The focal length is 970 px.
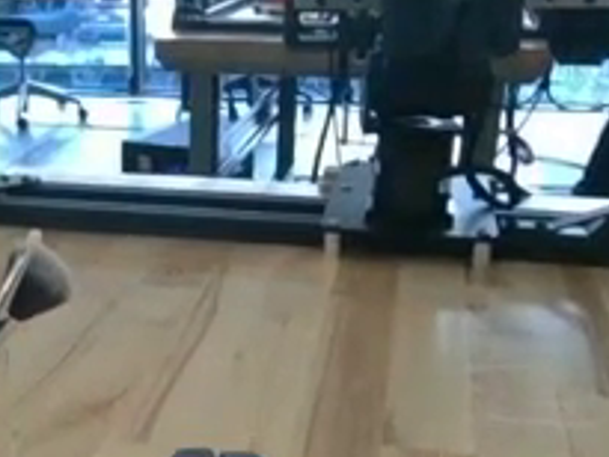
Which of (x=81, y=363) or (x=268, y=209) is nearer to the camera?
(x=81, y=363)

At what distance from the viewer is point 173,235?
77.3 cm

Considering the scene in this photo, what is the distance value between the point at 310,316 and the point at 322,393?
107 mm

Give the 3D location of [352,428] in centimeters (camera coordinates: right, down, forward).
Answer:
(2.3, 10.1, 48.6)

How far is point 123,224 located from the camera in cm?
77.7

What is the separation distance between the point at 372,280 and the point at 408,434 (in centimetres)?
22.2

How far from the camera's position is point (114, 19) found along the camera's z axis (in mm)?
4081

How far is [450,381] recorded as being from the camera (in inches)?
21.47

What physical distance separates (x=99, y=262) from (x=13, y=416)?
245 mm

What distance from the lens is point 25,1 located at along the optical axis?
393.1cm

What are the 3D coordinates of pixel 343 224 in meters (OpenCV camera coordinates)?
(0.026, -0.002, 0.749)

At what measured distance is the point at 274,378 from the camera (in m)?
0.533

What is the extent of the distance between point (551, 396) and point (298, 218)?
29.5cm

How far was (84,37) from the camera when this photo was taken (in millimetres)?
4105

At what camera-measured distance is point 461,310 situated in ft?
2.116

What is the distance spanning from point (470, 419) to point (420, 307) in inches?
6.07

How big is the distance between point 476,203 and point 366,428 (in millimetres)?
327

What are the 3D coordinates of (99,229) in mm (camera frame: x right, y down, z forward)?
(-168, 1, 780)

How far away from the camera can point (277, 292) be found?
0.661 metres
